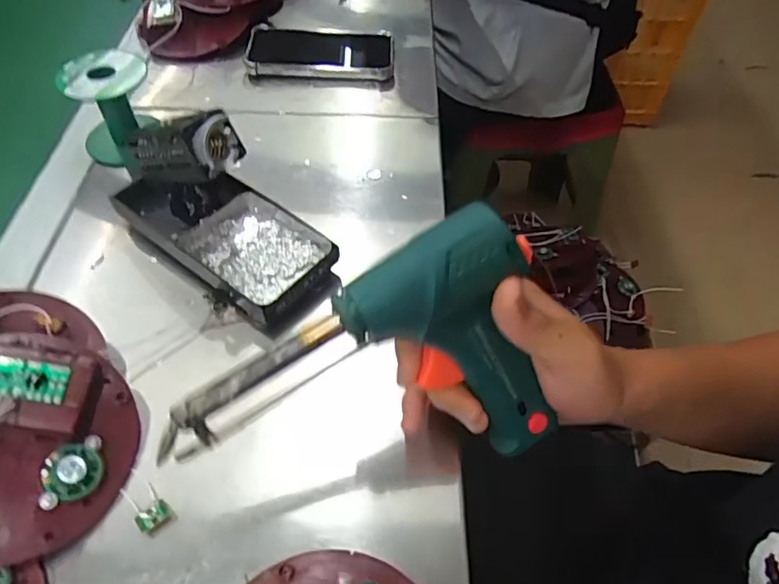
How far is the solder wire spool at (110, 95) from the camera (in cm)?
46.6
